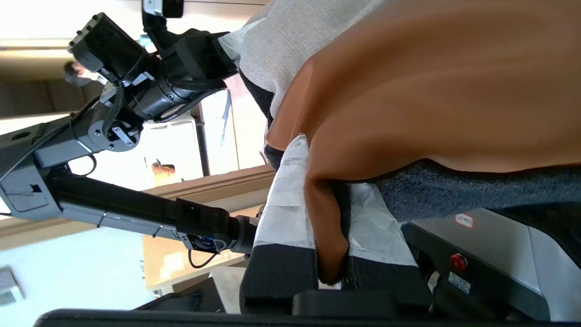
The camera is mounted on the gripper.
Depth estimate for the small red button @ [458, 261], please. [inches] 19.5 inches
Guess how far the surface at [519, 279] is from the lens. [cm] 41.3 centimetres
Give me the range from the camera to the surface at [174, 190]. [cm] 141.1 centimetres
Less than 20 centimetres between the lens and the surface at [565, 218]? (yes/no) No
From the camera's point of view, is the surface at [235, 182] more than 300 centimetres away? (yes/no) No
